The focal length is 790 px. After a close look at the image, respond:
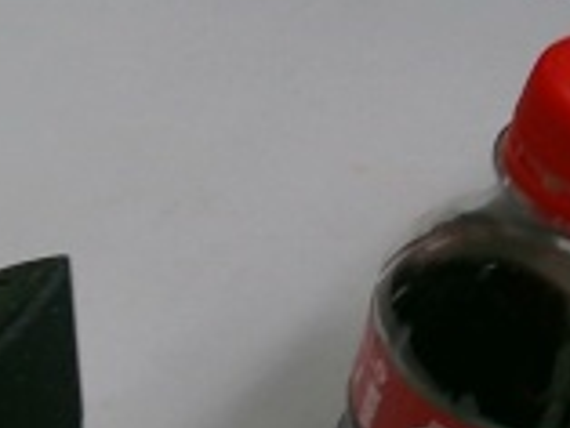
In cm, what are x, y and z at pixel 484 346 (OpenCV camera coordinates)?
(3.9, 2.6, 15.3)

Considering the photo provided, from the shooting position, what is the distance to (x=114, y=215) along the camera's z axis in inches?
13.85

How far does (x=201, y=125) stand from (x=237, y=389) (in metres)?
0.154

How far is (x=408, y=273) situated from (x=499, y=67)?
331 mm

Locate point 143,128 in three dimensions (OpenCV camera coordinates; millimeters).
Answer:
(-69, -41, 395)

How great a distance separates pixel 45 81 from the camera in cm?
41.2

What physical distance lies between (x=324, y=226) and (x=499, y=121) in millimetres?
132

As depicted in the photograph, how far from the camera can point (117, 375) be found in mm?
295

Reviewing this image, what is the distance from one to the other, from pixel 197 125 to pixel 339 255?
10.5cm

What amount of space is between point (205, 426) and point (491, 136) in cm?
22.7

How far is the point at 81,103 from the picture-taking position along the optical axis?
0.403 meters

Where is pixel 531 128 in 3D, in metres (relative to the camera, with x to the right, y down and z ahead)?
(0.042, -0.014, 0.134)

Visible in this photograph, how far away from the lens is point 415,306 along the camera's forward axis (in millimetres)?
161

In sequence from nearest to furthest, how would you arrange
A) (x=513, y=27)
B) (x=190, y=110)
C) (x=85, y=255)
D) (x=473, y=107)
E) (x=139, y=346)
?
(x=139, y=346), (x=85, y=255), (x=190, y=110), (x=473, y=107), (x=513, y=27)

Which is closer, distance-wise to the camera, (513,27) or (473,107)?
(473,107)

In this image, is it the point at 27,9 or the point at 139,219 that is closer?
the point at 139,219

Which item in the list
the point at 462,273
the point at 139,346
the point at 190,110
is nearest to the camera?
the point at 462,273

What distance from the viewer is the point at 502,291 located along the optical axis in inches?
5.87

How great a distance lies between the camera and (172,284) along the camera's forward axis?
1.075 feet

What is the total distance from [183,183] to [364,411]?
0.680 feet

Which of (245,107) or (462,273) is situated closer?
(462,273)

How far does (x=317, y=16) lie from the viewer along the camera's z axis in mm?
481

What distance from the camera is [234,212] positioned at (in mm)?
362
